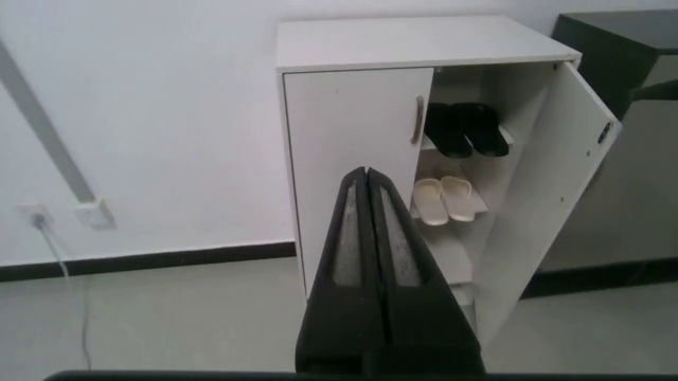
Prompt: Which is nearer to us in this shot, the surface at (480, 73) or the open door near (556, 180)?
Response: The open door near (556, 180)

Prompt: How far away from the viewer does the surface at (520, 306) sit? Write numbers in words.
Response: One thousand one hundred ninety-eight millimetres

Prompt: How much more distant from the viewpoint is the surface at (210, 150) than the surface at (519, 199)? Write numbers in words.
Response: One hundred sixty-three millimetres

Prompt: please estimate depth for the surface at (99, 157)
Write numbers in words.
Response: Nine hundred eighty-nine millimetres

